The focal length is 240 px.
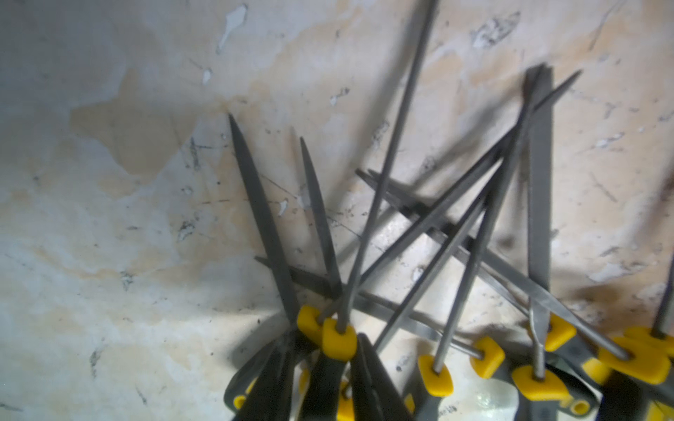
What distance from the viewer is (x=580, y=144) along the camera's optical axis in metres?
0.086

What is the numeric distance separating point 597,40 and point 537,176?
0.042 meters

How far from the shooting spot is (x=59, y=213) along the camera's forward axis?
0.092m

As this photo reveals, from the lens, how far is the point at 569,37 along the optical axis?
0.245 feet

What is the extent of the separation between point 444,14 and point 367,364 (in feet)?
0.344

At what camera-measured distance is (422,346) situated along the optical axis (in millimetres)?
118

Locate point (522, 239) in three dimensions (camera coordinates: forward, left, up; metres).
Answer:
(0.099, -0.083, -0.011)

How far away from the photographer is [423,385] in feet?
0.345

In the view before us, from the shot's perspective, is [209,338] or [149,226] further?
[209,338]

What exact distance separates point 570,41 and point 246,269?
0.450ft

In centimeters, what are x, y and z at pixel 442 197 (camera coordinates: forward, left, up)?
(9.0, -4.5, 0.5)

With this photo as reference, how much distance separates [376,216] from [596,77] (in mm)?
85

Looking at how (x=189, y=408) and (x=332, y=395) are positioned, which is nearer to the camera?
(x=332, y=395)

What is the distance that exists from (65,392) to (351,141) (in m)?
0.193

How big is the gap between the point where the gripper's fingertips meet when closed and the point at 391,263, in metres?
0.041

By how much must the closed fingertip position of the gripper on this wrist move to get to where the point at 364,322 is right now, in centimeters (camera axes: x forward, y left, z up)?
(1.7, -1.8, 0.1)

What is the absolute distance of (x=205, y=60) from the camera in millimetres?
75

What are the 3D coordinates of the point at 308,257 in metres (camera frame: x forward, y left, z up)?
(0.100, 0.008, -0.018)

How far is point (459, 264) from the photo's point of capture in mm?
103

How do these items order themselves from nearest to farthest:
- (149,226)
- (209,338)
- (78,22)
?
(78,22) < (149,226) < (209,338)

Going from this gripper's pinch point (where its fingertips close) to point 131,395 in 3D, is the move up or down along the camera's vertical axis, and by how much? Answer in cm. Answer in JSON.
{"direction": "down", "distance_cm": 4.3}

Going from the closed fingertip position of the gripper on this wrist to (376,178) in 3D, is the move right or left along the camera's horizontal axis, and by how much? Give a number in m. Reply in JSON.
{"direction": "right", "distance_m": 0.019}

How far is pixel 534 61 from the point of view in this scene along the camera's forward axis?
0.077 m

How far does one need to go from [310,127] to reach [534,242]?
0.097 meters

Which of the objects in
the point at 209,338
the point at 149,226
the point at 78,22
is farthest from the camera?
the point at 209,338

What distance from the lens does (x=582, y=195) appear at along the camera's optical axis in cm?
9.3

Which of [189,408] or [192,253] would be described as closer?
[192,253]
